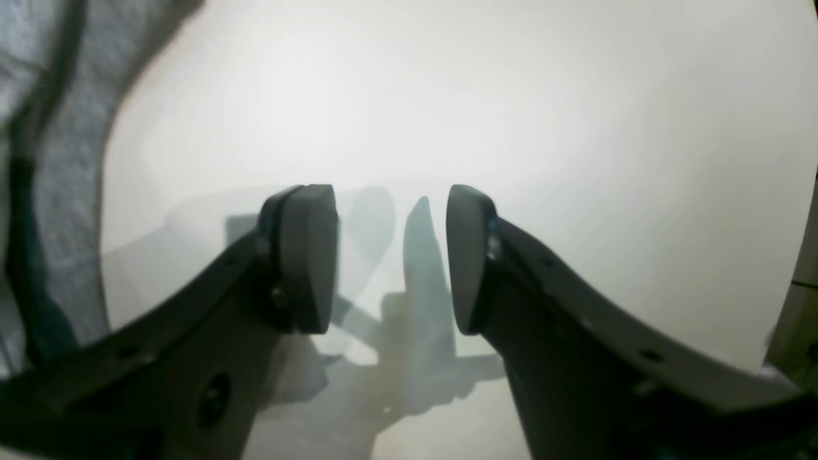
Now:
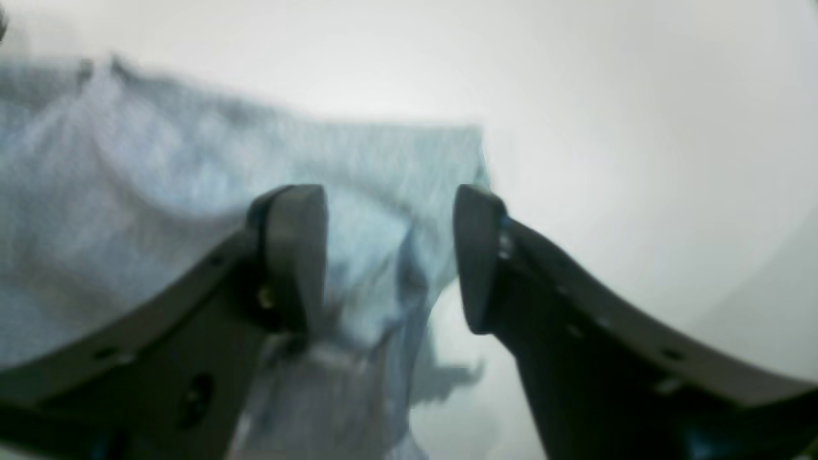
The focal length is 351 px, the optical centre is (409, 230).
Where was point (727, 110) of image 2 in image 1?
out of view
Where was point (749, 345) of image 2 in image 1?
[658, 183]
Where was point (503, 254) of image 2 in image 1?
on the gripper
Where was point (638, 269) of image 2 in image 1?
[490, 59]
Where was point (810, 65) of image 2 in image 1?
out of view
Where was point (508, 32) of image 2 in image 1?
out of view
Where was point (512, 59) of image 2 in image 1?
out of view
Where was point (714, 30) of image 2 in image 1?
out of view
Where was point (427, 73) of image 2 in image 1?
out of view
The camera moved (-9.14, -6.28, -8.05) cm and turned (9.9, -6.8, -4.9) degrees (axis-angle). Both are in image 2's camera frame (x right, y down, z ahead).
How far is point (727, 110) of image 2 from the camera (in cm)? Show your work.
Same point in image 1: out of view, so can't triangulate
Estimated depth ~ 22.4 cm
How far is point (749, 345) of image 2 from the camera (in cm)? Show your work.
Same point in image 1: (658, 183)
Lens distortion: small
Corrected for the turn = (658, 183) rotated by (-9.9, 6.8, 4.9) degrees = (727, 268)
Parallax in y = 268 - 345 = -77 px
Pixels from centre = 268 - 230 = 38 px
Depth = (focal length * move down - pixels from centre * move ahead) / parallax = (351 * (-6.28) - 38 * (-8.05)) / (-77) = (-2204.28 - (-305.9)) / (-77) = -1898.38 / (-77) = 24.7 cm
